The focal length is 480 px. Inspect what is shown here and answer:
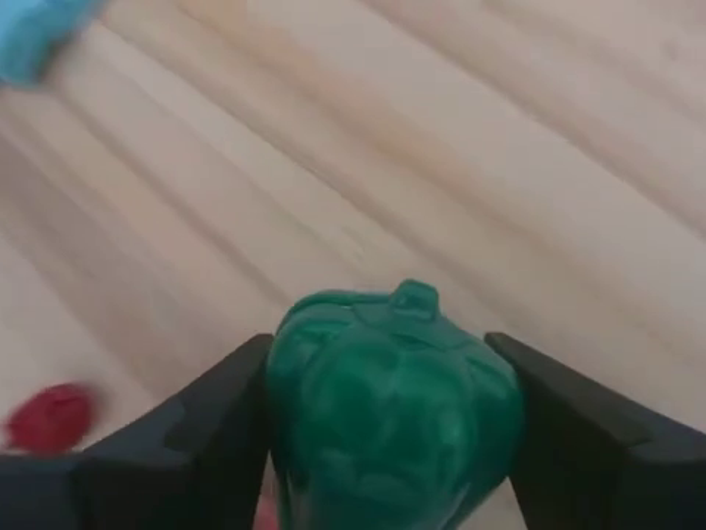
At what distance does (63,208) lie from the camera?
6.52 inches

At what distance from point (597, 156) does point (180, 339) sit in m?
0.143

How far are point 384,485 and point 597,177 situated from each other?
0.113 metres

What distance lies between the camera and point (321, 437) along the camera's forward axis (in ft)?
0.291

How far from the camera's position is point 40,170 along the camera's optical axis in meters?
0.169

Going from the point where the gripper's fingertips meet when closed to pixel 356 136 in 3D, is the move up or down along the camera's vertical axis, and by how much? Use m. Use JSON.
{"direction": "up", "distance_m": 0.061}

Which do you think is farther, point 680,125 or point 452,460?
point 680,125

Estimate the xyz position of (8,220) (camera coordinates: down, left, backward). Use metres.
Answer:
(-0.016, 0.125, -0.168)

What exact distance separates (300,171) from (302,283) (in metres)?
0.037

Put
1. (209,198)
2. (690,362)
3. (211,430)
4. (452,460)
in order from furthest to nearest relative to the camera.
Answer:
(209,198), (690,362), (452,460), (211,430)

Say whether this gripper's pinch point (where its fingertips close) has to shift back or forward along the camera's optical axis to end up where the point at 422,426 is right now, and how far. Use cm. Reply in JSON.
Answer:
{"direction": "back", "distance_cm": 2.5}

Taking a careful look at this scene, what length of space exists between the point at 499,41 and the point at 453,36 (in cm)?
1.5

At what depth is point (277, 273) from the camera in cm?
15.3

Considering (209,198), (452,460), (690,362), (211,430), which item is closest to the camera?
(211,430)

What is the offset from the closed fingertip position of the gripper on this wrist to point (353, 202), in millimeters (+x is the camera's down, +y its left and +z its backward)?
(-39, 7, -44)

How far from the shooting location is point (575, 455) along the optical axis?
2.73 inches

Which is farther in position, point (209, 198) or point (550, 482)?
point (209, 198)

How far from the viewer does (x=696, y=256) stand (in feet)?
0.458

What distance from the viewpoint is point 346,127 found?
15.8 centimetres

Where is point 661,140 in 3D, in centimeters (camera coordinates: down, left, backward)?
(-3.8, -9.3, -14.6)

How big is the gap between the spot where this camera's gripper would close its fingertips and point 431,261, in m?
0.047

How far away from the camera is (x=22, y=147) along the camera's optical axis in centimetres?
17.1

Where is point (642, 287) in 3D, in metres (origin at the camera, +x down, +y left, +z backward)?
(0.007, -0.084, -0.140)

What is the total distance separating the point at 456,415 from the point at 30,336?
15.0 centimetres

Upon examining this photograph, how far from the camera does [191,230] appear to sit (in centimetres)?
15.9

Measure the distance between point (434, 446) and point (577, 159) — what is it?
10.5cm
